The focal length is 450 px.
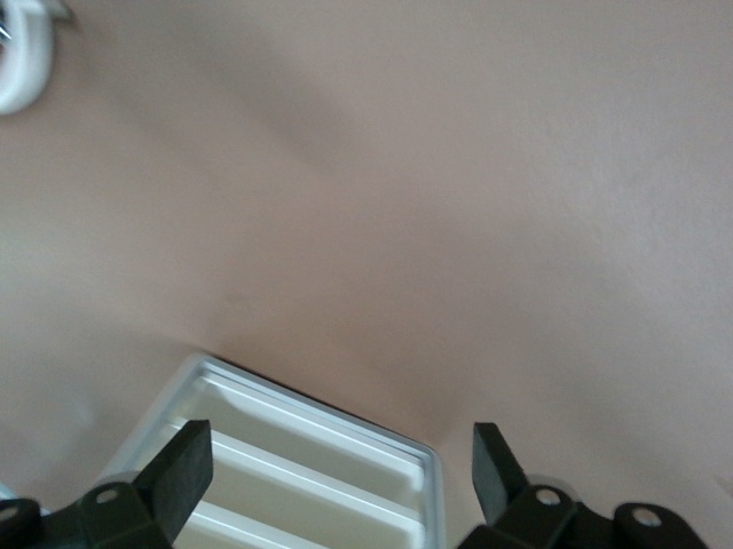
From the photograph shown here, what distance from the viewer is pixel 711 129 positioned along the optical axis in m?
0.324

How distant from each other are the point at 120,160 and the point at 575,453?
537mm

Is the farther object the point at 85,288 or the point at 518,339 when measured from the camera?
the point at 85,288

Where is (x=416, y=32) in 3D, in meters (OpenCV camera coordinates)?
(0.033, -0.179, 0.320)

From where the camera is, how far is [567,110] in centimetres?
33.0

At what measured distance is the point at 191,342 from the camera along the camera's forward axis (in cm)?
47.1

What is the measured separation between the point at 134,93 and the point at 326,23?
0.170m

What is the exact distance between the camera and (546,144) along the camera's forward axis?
0.343m

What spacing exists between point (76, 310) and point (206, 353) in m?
0.146

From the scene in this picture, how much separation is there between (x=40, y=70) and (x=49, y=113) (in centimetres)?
3.4

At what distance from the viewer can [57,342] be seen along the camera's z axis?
1.616 ft

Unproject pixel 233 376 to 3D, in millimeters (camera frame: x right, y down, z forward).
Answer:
(-144, 102, 464)

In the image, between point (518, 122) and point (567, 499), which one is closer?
point (567, 499)

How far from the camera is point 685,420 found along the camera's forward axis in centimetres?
44.0

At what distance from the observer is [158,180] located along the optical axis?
39.3 centimetres

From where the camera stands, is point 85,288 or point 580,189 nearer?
point 580,189

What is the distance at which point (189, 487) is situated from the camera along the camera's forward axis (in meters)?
0.134
